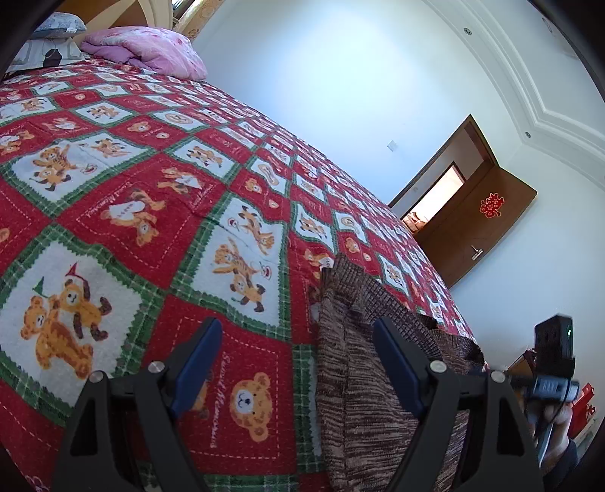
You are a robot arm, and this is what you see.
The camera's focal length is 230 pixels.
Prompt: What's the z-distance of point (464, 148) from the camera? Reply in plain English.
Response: Point (464, 148) sits 3.15 metres from the camera.

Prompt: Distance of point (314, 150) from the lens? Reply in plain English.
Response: From the look of it, point (314, 150) is 1.11 metres from the camera.

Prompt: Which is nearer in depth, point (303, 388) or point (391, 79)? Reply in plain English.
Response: Of point (303, 388) and point (391, 79), the camera is closer to point (303, 388).

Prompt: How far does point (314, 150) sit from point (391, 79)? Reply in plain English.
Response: Between point (391, 79) and point (314, 150), the distance is 1.40 metres.

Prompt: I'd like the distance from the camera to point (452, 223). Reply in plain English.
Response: Seen from the camera, point (452, 223) lies at a depth of 2.33 metres.

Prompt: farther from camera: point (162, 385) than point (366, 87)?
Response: no

